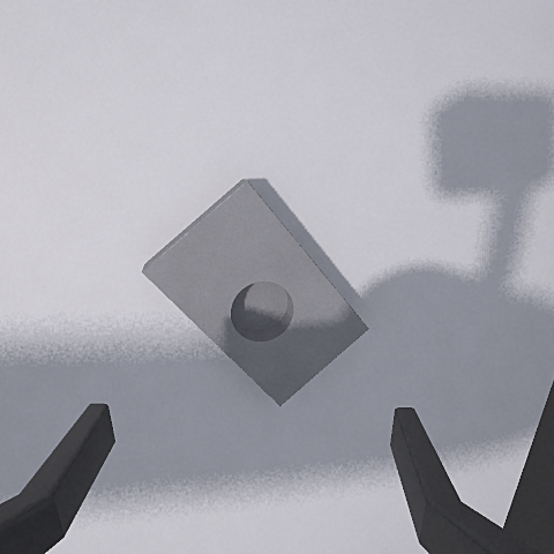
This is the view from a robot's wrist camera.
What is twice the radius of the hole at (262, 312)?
2.8 cm
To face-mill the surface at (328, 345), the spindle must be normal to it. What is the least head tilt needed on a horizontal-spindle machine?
90°
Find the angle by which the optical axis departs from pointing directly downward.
19°
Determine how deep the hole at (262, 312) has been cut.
1.1 cm
